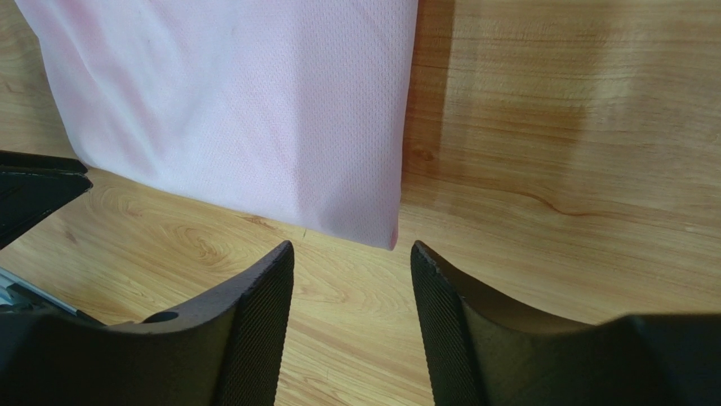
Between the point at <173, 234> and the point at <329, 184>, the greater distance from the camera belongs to the point at <173, 234>.
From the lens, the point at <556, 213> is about 14.3 centimeters away.
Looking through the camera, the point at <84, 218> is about 32.8 centimeters away.
